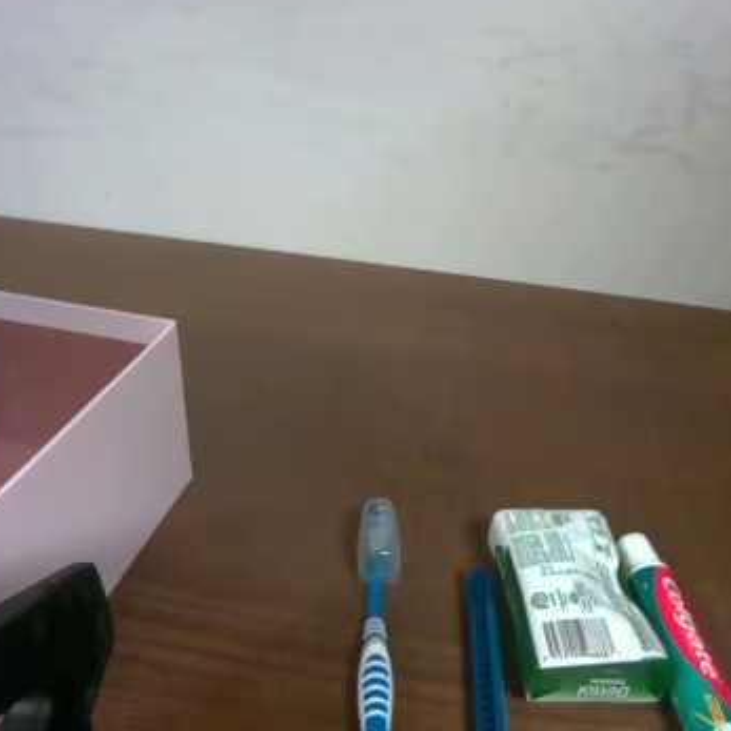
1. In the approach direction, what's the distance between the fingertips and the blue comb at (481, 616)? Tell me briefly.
0.144 m from the fingertips.
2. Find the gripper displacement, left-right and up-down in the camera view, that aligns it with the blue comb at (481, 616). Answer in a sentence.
The offset is 0.018 m to the right and 0.151 m down.
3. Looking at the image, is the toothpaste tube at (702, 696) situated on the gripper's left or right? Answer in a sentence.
Pretty sure it's right.
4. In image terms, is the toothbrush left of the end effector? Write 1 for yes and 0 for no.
1
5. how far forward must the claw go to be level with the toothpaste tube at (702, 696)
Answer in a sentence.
It's 0.106 m.
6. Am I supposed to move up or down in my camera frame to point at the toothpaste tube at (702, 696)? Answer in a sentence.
That's a move down.
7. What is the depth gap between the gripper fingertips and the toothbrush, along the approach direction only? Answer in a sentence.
The toothbrush is 0.170 m ahead.
